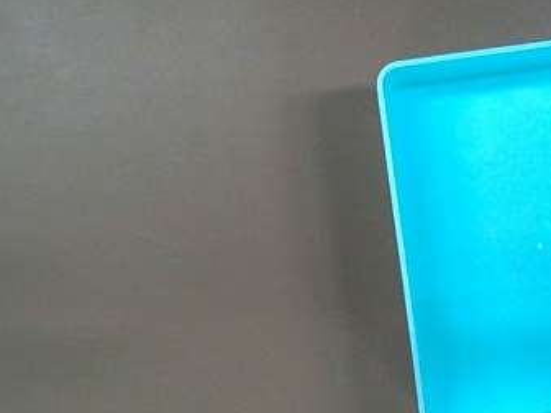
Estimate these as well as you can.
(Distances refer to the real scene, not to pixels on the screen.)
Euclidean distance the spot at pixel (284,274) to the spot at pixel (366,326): 0.083 m
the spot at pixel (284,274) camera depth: 0.536 m
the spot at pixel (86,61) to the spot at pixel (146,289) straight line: 0.191 m
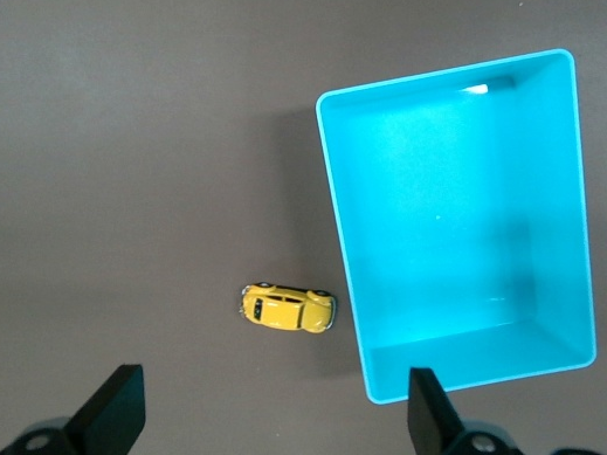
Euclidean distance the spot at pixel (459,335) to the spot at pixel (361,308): 0.122 m
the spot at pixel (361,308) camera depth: 0.549 m
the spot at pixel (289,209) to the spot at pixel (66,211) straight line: 0.261 m
